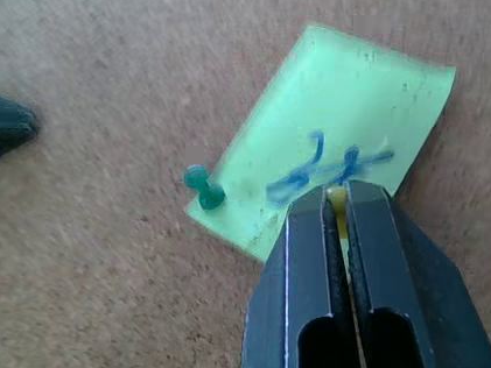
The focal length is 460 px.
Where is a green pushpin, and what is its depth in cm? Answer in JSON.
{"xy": [202, 188], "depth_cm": 12.7}
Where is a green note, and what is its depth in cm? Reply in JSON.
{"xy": [332, 131], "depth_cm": 13.5}
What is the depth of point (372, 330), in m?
0.065
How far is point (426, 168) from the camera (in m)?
0.125
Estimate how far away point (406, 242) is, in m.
0.076
